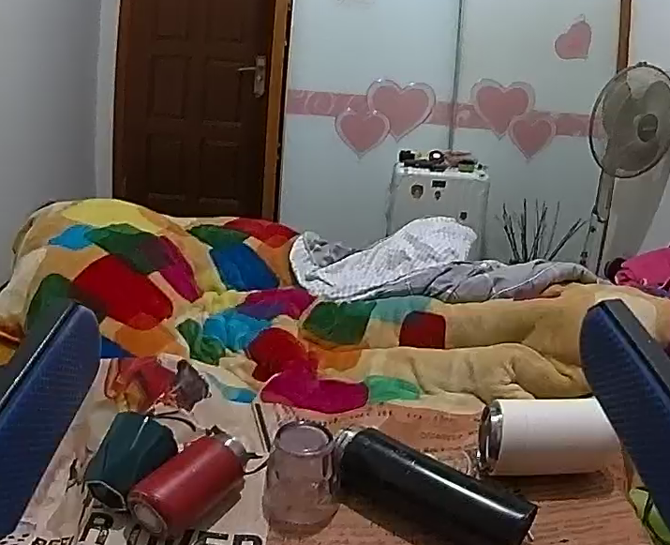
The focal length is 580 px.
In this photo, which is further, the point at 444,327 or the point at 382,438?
the point at 444,327

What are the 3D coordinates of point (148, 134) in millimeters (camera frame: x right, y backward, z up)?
(-999, -2896, 704)

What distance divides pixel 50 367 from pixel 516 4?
2472 mm

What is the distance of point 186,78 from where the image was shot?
279.4 centimetres

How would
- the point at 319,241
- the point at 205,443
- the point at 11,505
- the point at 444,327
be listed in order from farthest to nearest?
the point at 319,241 > the point at 444,327 > the point at 205,443 > the point at 11,505

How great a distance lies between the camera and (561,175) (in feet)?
7.794

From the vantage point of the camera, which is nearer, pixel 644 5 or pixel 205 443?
pixel 205 443

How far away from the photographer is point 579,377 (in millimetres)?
876

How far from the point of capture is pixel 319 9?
2.156m

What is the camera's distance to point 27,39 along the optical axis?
75.41 inches

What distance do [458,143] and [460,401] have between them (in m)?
1.674

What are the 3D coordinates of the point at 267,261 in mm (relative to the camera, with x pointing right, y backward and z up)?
(-151, -1293, 24)

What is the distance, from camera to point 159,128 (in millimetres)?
2884

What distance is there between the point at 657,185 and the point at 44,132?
8.490 ft

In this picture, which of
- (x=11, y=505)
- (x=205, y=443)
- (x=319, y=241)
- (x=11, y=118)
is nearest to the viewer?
(x=11, y=505)

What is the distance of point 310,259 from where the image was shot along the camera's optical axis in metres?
1.310

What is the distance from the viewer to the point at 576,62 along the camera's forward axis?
222.2cm

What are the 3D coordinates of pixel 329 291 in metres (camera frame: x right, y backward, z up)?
(-0.011, -1.190, -0.039)

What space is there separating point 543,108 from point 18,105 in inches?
85.68

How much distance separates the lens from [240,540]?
0.486 metres

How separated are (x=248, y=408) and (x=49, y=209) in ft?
2.383

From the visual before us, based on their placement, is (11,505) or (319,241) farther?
(319,241)

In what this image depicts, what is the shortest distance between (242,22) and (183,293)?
2102 millimetres
